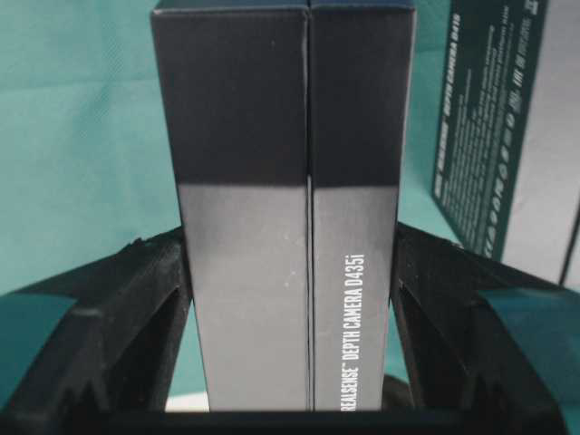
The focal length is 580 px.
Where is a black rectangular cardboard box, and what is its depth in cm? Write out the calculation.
Position in the image: (290, 208)
Opposite edges: (179, 205), (397, 205)
Size in pixels = 397 − 179 = 218 px
Actual size ≈ 5.3 cm
Depth = focal length × actual size / size in pixels = 580 × 5.3 / 218 = 14.1 cm
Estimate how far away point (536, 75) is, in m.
0.220
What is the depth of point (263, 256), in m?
0.147
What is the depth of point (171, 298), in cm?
14.3
